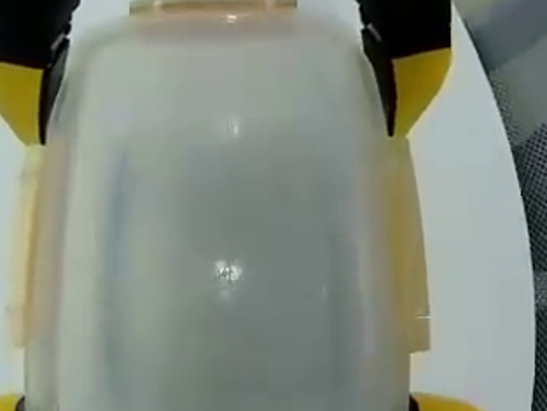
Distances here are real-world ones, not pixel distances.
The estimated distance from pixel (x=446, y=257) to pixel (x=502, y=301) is 2 in.
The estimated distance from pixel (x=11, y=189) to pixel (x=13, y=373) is 4 in.
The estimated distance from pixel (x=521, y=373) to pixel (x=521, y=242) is 3 in.
